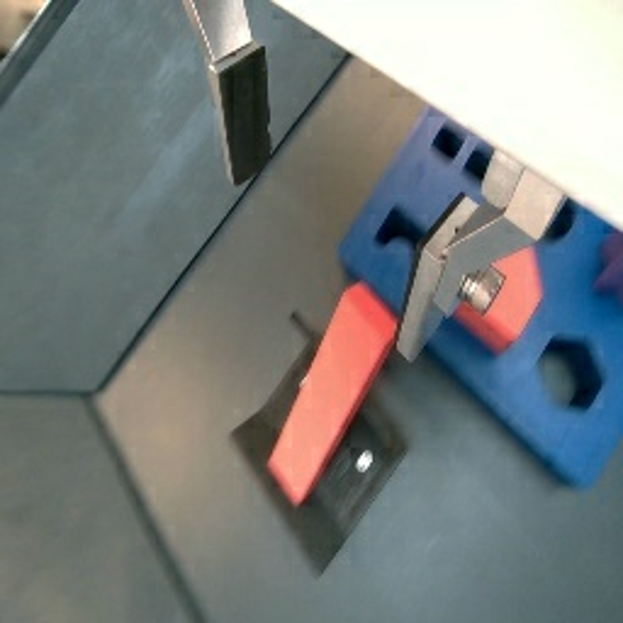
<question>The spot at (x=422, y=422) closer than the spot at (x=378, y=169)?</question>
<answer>Yes</answer>
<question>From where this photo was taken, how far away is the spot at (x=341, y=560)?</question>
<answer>0.337 m</answer>
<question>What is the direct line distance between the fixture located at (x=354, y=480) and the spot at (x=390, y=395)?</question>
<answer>0.067 m</answer>
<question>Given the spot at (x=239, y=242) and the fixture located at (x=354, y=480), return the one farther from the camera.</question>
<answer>The spot at (x=239, y=242)</answer>
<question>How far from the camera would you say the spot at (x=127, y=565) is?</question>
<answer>0.359 m</answer>
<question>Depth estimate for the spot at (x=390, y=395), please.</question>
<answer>0.352 m</answer>
